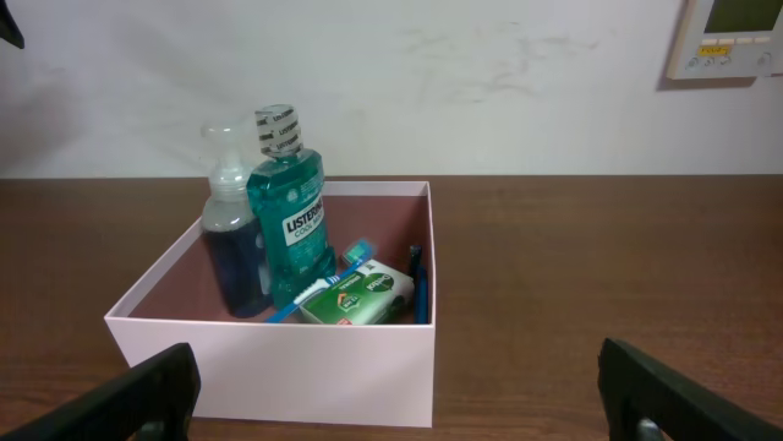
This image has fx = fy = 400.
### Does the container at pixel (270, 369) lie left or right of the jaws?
Hmm, left.

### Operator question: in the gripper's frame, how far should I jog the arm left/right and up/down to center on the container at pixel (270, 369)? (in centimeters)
The gripper should go 7.0cm to the left and 10.8cm down.

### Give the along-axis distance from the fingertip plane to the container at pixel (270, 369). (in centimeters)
10.6cm ahead.

